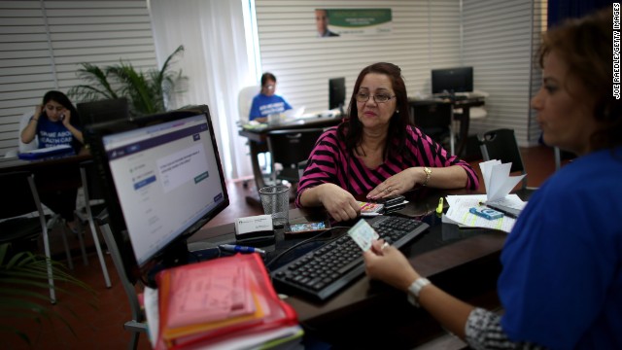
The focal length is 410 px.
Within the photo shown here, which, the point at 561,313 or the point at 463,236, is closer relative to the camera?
the point at 561,313

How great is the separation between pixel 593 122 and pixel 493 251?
45cm

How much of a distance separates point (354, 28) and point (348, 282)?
617 centimetres

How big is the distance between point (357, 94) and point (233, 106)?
4.43 metres

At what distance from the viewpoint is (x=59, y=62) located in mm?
4887

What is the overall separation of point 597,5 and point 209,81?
17.3 ft

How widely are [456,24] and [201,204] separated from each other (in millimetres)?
7340

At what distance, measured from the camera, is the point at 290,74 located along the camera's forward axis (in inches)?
243

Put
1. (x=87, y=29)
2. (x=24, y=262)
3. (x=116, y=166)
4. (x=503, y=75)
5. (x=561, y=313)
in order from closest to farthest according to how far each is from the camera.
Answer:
(x=561, y=313) < (x=116, y=166) < (x=24, y=262) < (x=87, y=29) < (x=503, y=75)

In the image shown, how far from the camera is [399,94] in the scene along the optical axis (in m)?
1.84

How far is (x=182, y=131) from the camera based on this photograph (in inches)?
42.4

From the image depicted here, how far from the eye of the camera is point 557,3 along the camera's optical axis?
565cm

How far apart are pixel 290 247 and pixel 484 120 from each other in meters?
6.84

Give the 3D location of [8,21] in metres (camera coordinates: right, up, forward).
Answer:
(-3.39, 1.71, 4.60)

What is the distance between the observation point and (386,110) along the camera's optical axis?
70.6 inches

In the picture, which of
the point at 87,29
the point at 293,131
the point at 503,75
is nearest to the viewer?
the point at 293,131

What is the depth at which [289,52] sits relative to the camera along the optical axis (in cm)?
610

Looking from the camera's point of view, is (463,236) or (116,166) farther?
(463,236)

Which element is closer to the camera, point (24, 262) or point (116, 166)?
point (116, 166)

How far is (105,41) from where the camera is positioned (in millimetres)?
5035

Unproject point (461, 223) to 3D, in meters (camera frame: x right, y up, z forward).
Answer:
(0.46, -0.15, 1.25)

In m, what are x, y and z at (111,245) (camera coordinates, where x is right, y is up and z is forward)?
(-0.62, -0.22, 1.27)

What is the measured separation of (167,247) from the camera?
3.30 feet
